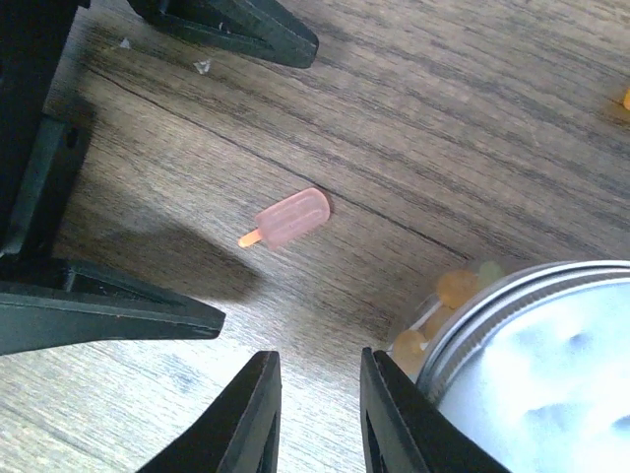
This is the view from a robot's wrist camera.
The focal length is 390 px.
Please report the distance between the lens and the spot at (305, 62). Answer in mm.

130 millimeters

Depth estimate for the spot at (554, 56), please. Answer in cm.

14.1 centimeters

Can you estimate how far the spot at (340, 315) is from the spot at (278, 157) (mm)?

65 millimeters

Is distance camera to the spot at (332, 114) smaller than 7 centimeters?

nope

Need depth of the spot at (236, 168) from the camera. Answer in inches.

5.9 inches

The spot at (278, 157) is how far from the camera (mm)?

148 millimeters

